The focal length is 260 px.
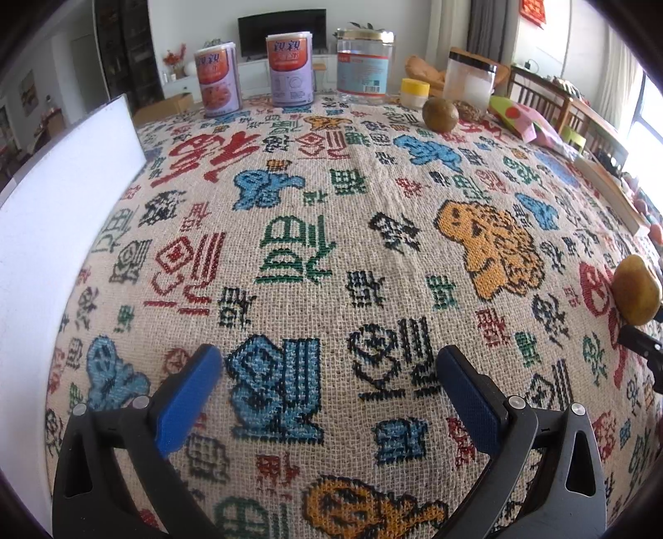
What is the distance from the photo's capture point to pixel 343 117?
0.284m

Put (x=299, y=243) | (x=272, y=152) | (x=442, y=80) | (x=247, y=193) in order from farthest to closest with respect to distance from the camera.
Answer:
1. (x=442, y=80)
2. (x=272, y=152)
3. (x=247, y=193)
4. (x=299, y=243)

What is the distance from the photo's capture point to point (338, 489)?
3.02 inches

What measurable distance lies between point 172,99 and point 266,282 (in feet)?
9.086

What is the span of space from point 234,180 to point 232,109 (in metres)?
0.221

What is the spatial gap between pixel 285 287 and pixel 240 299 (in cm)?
2.5

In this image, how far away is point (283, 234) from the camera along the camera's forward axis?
157 millimetres

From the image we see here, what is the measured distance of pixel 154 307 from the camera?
0.125 metres

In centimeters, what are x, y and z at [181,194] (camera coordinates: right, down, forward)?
(-12.8, -6.9, 18.9)

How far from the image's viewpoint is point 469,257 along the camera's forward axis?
14.7 centimetres

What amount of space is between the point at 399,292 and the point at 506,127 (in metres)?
0.457

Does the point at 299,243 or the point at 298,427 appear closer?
the point at 298,427

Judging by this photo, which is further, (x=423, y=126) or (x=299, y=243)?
(x=423, y=126)

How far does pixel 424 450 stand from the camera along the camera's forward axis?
0.084m

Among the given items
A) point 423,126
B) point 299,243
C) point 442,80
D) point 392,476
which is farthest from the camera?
point 442,80

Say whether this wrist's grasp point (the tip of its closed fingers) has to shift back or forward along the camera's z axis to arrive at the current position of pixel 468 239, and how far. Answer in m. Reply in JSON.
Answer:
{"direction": "forward", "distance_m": 0.026}

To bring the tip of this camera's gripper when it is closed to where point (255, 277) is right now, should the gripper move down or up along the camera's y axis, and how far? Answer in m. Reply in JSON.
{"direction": "up", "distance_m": 0.033}

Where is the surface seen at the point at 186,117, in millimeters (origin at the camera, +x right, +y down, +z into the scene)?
(-252, -279, 340)

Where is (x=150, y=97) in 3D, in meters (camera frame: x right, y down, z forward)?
(-2.006, -2.001, 1.836)

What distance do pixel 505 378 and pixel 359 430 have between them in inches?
3.14

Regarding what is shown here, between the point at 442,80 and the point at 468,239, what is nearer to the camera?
the point at 468,239

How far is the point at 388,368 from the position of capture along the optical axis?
10.8cm

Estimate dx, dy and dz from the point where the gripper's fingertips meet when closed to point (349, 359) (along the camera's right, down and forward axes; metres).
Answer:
(0.010, 0.004, -0.019)

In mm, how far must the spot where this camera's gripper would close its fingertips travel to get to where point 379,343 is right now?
29

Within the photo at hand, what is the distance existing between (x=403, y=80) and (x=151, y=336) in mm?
447

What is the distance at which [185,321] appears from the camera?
0.396 feet

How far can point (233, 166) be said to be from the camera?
0.212 meters
